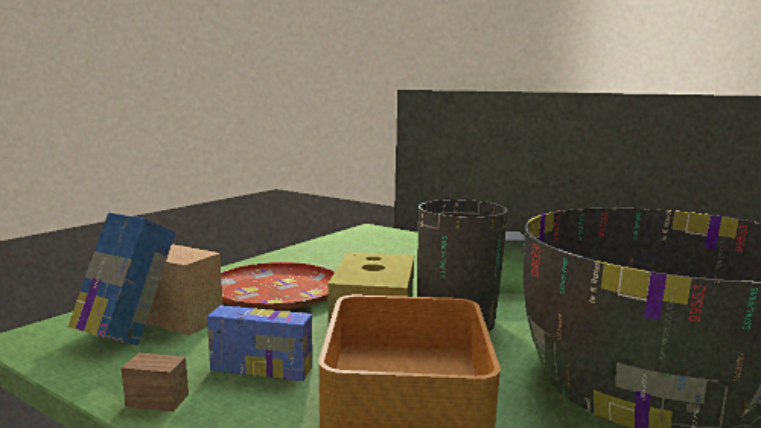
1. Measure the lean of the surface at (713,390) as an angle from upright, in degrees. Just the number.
16
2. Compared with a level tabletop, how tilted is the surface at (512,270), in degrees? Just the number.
90
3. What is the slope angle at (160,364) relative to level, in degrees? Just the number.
2
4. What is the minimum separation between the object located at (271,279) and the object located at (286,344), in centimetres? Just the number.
11.4
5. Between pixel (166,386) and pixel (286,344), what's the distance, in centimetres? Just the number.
11.0
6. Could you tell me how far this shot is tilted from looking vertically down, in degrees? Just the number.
78
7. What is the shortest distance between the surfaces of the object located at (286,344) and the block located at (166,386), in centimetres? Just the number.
4.7
